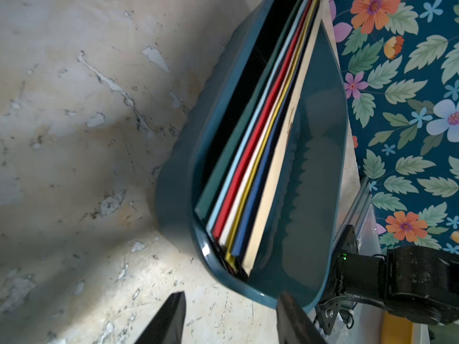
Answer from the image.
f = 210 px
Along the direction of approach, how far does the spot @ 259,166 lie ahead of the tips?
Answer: Around 43 millimeters
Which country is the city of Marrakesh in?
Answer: Marrakesh is in Morocco.
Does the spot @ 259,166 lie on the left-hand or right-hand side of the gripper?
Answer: Right
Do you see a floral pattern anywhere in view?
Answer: Yes, there is one.
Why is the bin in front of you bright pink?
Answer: It isn't pink; it's a dark blue-green.
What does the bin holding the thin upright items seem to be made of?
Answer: It seems to be made of smooth plastic.
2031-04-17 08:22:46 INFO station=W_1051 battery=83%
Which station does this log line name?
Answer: W_1051
